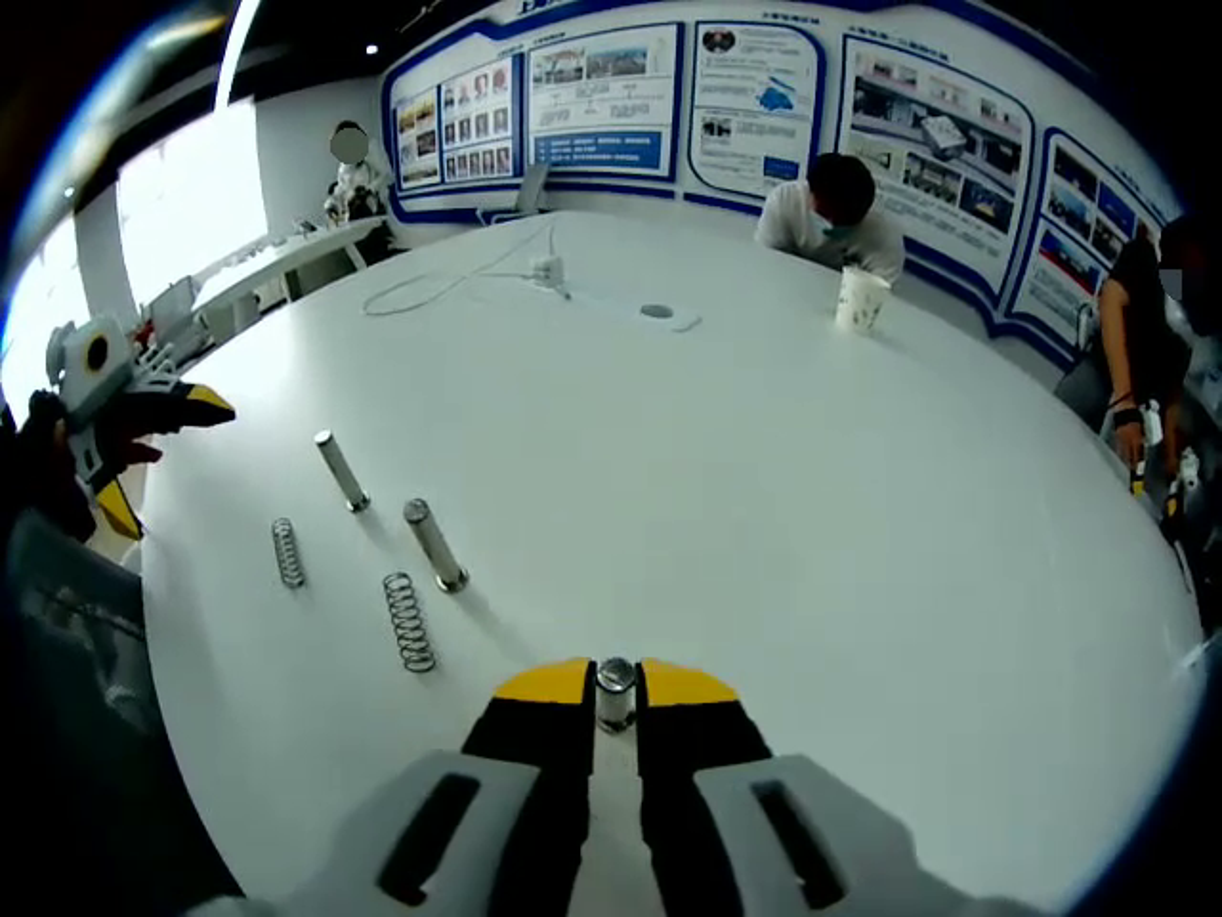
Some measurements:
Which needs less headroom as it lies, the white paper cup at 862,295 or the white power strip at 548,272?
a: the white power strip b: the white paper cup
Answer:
a
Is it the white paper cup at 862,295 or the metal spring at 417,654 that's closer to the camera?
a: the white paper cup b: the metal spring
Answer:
b
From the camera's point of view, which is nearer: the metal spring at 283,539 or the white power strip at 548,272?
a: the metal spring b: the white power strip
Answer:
a
